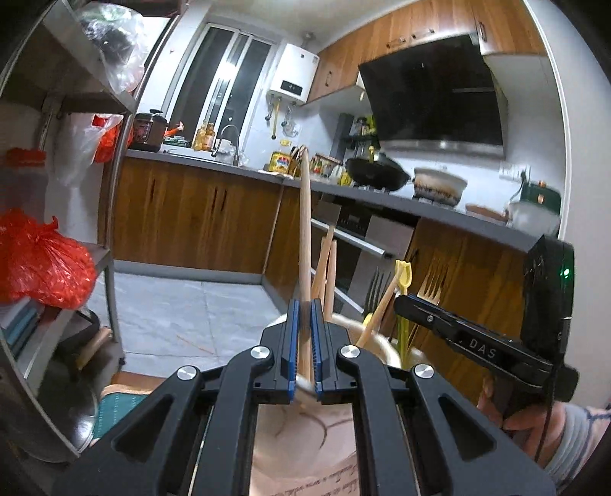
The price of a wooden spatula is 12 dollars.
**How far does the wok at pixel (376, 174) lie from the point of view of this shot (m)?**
The wok at pixel (376, 174) appears at a camera distance of 1.08 m.

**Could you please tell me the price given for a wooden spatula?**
The price given is 12 dollars.

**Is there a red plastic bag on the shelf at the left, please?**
Yes, there is.

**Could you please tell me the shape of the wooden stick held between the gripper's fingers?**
It is long, thin and straight.

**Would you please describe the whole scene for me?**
This is a kitchen with wood-fronted cabinets, a grey countertop and a pale tiled floor. A black gripper in the foreground is at a cream container of utensils, with a metal shelving rack on the left. A dark range hood hangs over the cooking area, and a white wall-mounted unit is near the window.

